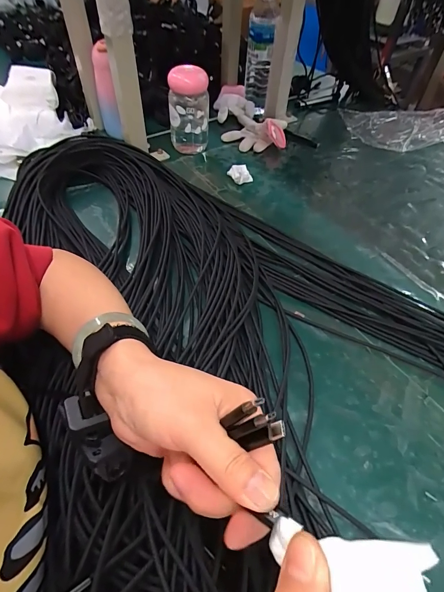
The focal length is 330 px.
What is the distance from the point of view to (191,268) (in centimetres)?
45.2

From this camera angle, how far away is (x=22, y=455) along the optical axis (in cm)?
22.5

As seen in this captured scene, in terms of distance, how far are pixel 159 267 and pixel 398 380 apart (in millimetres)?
314

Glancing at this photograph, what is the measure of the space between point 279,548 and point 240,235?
1.314 feet

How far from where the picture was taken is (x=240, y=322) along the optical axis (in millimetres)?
375

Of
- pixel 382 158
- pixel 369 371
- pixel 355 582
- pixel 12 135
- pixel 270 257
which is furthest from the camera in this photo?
pixel 382 158

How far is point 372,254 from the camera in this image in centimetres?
48.5

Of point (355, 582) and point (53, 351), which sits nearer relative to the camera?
point (355, 582)

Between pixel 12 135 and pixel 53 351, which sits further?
pixel 12 135

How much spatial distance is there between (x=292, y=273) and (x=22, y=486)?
0.361m

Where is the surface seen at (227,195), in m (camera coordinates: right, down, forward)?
(0.009, -0.170, 0.559)

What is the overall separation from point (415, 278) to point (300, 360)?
228mm

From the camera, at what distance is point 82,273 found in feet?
1.030

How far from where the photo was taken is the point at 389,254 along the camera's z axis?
19.11 inches

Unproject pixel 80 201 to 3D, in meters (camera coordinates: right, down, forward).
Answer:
(-0.230, -0.153, 0.536)

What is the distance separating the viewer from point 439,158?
687mm

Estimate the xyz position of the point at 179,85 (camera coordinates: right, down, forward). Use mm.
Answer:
(-71, -356, 558)

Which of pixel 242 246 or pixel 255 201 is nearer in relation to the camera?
pixel 242 246

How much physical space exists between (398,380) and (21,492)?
14.03 inches

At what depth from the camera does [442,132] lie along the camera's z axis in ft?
2.265

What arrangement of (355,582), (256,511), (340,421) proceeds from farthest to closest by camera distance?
(340,421)
(256,511)
(355,582)

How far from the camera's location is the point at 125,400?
0.177 meters

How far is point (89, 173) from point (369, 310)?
1.580ft
